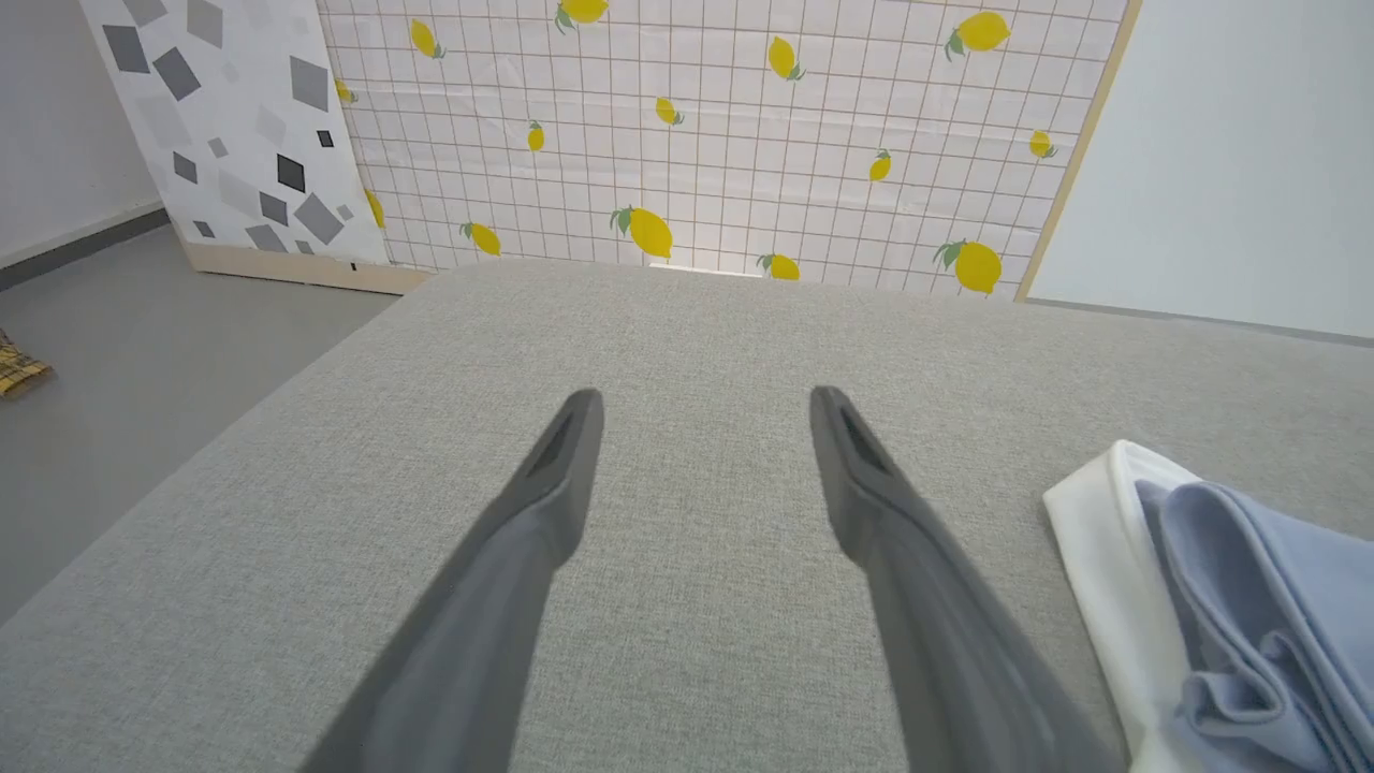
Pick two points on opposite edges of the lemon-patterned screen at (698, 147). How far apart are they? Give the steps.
Actual size ≈ 128.3 cm
Edges: (354, 147), (1072, 147)
Size in the image = 1072 - 354 = 718 px
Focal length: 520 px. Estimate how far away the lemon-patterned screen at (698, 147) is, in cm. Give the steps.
Depth = focal length × actual size / size in the image = 520 × 128.3 / 718 = 92.9 cm
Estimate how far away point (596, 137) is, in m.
0.925
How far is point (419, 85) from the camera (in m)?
0.922
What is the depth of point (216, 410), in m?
0.908
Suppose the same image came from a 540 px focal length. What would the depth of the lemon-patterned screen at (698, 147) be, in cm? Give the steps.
Depth = focal length × actual size / size in the image = 540 × 128.3 / 718 = 96.5 cm
